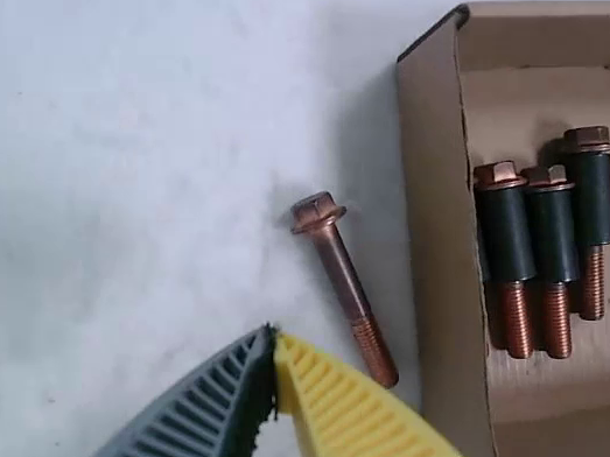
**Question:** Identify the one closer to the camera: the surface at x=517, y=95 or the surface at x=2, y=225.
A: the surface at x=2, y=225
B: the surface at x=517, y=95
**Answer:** A

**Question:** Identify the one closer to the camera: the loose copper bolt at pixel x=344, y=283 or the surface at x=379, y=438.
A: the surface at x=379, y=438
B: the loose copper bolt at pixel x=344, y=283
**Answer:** A

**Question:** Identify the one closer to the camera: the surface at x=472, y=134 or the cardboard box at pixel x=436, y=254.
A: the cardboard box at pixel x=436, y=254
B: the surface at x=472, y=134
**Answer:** A

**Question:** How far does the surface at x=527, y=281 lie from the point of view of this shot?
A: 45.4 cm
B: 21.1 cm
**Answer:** B

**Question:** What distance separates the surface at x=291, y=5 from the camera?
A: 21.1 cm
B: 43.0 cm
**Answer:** A

